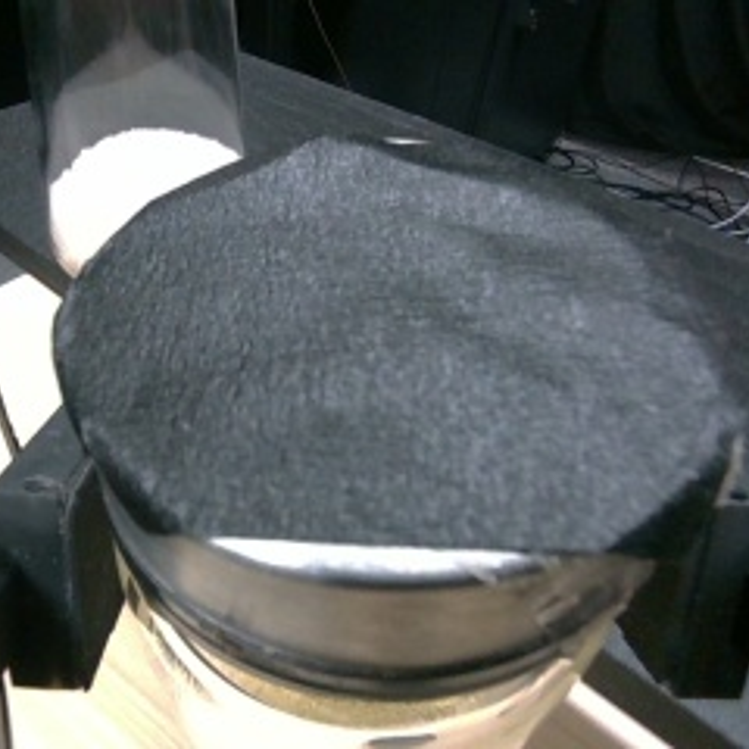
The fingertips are 54 mm off the tabletop.
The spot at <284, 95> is 0 mm above the tabletop.
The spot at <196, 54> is 76 mm above the tabletop.
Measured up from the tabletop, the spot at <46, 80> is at 69 mm.
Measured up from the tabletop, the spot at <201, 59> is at 74 mm.
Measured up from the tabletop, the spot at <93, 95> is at 67 mm.
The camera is 136 mm above the tabletop.
